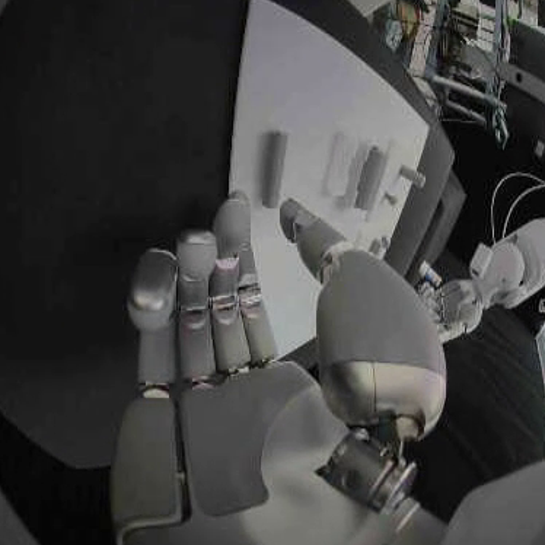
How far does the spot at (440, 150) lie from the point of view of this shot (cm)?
about 36.9 centimeters

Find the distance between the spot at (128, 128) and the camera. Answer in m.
about 0.093 meters

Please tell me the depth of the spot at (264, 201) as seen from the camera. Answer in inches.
about 6.3 inches

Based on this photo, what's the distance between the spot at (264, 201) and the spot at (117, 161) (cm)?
about 11.7 centimeters

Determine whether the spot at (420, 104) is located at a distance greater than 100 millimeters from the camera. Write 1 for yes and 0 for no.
1

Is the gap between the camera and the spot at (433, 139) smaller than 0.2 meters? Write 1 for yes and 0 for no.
0

